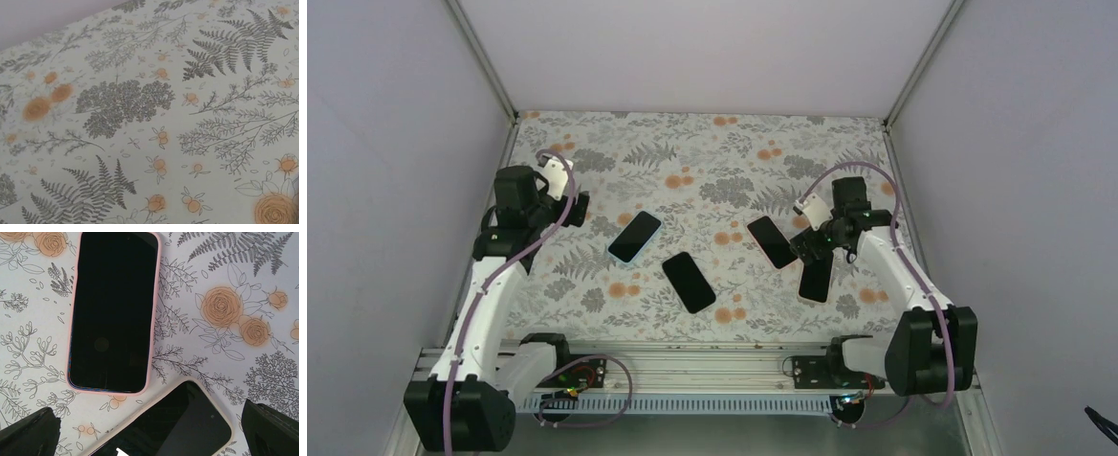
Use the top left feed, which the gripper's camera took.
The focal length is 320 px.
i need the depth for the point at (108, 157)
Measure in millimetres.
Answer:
Maybe 375 mm.
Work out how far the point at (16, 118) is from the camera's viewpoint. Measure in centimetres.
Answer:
Maybe 44.1 cm.
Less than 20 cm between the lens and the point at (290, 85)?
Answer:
no
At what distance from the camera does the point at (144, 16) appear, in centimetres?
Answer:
Maybe 50.0 cm.
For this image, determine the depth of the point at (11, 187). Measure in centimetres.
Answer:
38.0 cm from the camera.
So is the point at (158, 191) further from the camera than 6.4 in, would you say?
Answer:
yes
